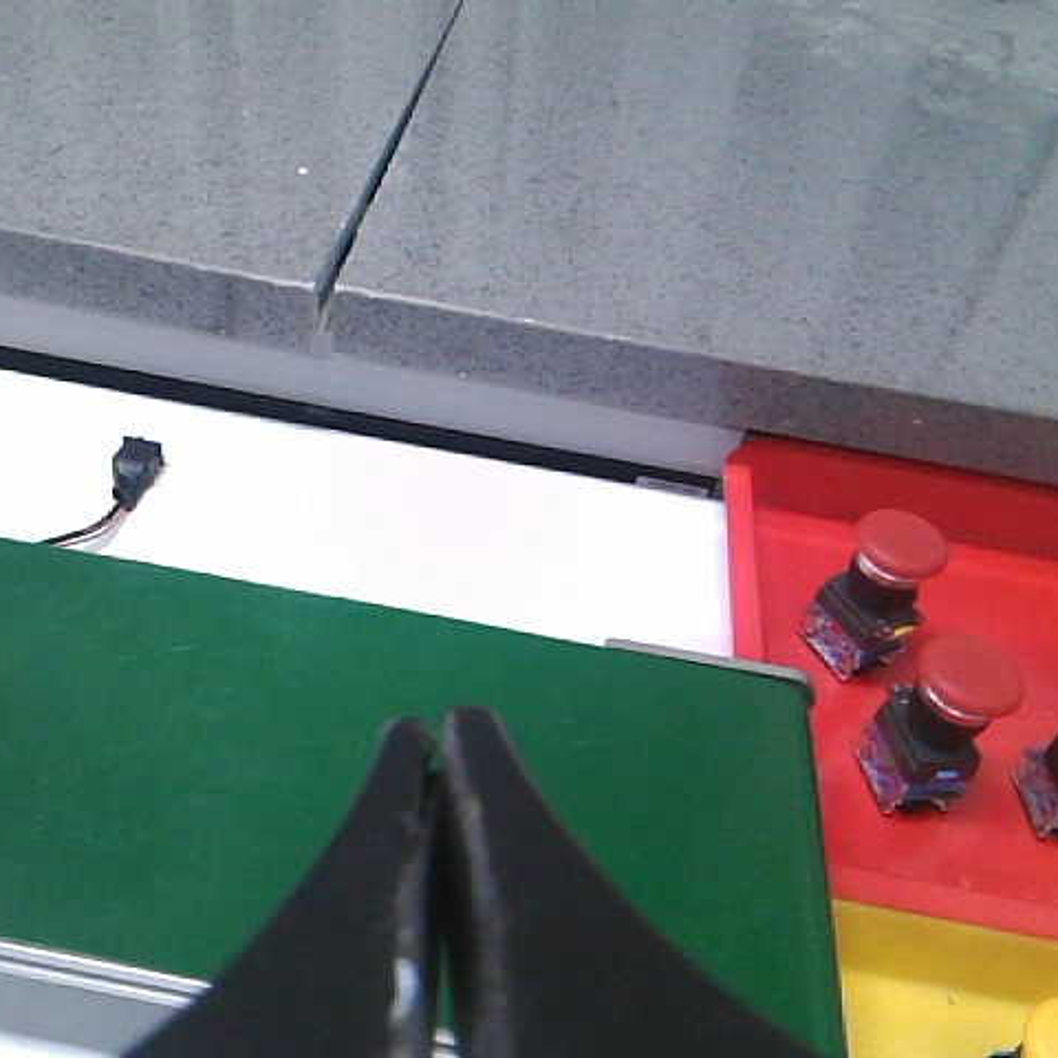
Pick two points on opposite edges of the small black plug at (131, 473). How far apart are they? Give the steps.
Actual size: about 3.6 cm
Opposite edges: (114, 500), (151, 442)
Size in pixels = sqrt((151 - 114)^2 + (500 - 442)^2) = 69 px
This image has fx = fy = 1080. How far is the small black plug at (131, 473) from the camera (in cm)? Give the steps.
Distance from the camera = focal length * actual size / size in pixels = 1080 * 3.6 / 69 = 56.3 cm
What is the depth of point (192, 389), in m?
0.605
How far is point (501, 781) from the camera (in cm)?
9.5
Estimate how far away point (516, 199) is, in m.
0.606
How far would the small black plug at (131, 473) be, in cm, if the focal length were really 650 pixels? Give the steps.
Distance from the camera = focal length * actual size / size in pixels = 650 * 3.6 / 69 = 33.9 cm
